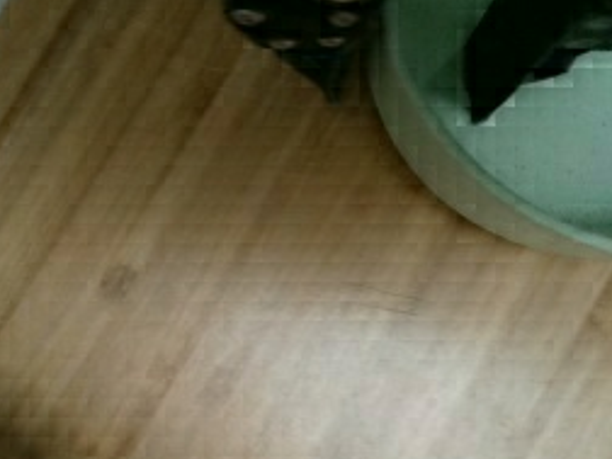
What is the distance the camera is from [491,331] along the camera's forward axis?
19.3cm

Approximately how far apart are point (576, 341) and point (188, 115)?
4.52 inches

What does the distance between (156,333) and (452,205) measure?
3.20 inches

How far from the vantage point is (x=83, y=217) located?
19.3 cm

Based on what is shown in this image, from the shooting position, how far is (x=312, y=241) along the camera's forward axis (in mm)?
194

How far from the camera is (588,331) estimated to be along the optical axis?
19.4cm

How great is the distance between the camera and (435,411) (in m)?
0.192

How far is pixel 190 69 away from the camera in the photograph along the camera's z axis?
196 millimetres

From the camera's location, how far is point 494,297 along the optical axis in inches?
7.64

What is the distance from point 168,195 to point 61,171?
2.9cm

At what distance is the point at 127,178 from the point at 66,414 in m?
0.063

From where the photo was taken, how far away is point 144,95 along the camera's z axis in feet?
0.640

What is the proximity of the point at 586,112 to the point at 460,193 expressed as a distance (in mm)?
53

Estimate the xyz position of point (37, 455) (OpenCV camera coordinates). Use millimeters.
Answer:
(-68, 58, 188)

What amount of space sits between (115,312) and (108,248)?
0.017m

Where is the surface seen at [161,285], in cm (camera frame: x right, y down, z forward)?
(-3.7, 1.4, 19.2)

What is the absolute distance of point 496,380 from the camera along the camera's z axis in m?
0.192

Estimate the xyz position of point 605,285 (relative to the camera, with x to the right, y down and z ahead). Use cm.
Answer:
(7.6, 1.4, 19.5)
